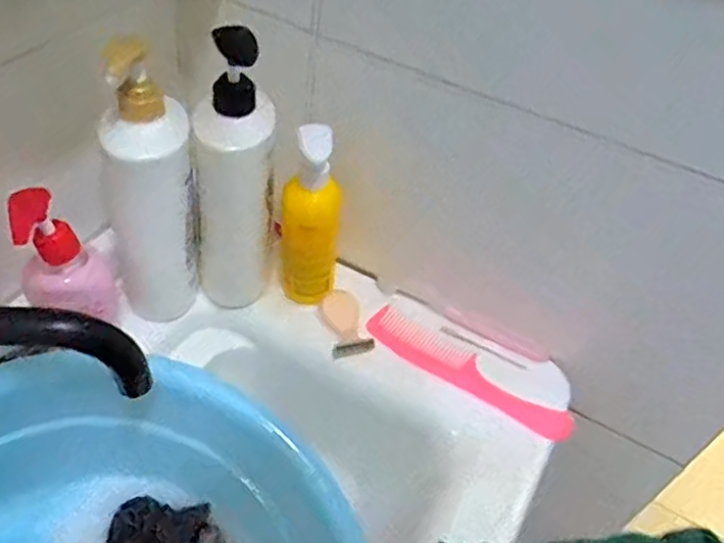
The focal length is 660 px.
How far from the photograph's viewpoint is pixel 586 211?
564mm

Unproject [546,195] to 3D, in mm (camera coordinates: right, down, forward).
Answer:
(157, -65, 574)

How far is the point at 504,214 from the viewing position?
0.612 m

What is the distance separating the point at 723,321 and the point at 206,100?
0.468m

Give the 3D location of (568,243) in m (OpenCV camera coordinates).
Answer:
(0.182, -0.025, 0.597)

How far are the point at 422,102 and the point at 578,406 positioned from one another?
1.143ft

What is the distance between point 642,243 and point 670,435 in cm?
22.3

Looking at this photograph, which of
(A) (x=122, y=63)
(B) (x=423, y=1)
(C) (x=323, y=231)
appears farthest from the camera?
(C) (x=323, y=231)

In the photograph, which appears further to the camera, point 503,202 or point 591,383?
point 591,383

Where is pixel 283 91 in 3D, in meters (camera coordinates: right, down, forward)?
(-0.075, -0.172, 0.623)

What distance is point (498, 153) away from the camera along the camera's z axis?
0.570 m

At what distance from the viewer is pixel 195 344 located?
2.165ft

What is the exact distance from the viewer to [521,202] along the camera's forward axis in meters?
0.594

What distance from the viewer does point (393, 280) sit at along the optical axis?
2.313ft

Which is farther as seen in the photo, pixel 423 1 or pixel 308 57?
pixel 308 57

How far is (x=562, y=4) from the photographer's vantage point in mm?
484

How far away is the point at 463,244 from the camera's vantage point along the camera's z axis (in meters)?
0.652

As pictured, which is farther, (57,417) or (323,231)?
(323,231)

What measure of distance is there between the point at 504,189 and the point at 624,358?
20.5 centimetres

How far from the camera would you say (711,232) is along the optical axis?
0.513 meters

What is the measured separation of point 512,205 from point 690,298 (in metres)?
0.165

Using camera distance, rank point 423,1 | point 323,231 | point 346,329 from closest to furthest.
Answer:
point 423,1 < point 323,231 < point 346,329

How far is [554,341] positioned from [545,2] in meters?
0.324
